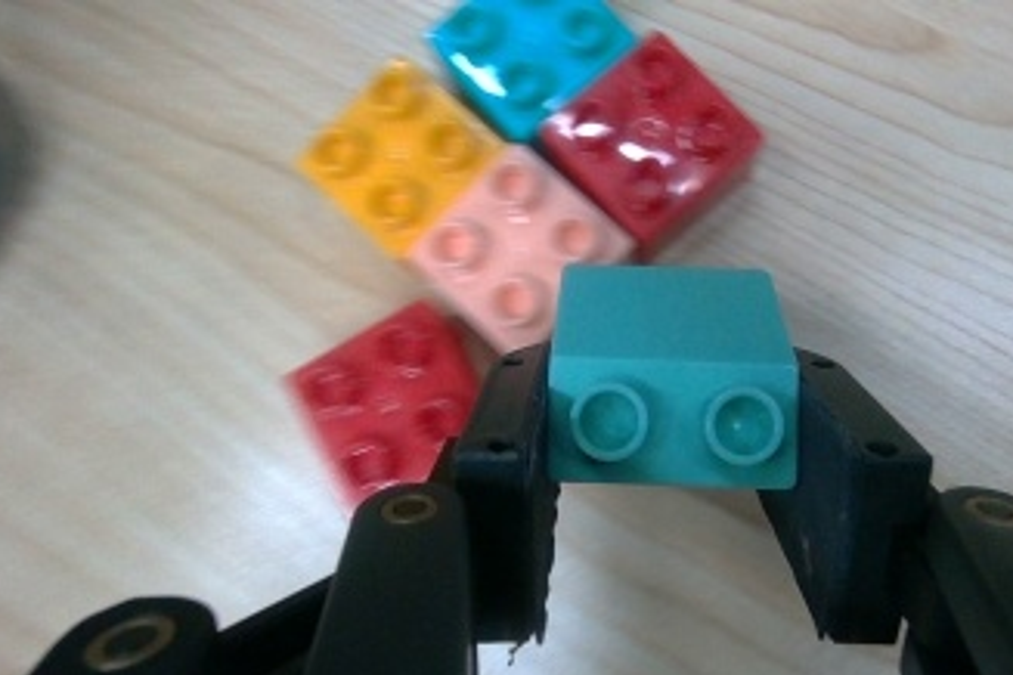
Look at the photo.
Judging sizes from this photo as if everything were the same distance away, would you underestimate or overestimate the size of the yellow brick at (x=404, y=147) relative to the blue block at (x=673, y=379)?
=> underestimate
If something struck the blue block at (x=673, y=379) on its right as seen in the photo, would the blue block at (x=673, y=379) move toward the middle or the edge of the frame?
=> the middle
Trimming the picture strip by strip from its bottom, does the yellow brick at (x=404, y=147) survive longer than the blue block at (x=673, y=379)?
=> yes
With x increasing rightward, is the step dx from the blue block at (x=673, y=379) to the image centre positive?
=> no
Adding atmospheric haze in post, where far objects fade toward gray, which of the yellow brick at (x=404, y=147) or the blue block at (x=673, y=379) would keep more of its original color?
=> the blue block
